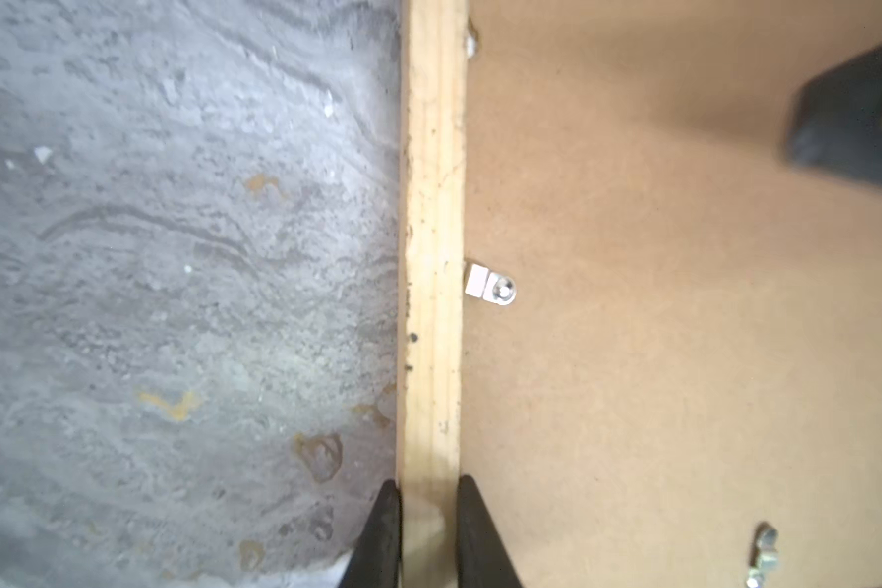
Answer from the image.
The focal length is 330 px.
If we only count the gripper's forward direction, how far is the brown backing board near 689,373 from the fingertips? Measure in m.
Approximately 0.032 m
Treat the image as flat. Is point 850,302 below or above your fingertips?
Above
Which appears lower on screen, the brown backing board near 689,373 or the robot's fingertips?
The robot's fingertips
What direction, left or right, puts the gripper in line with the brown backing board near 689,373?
Right
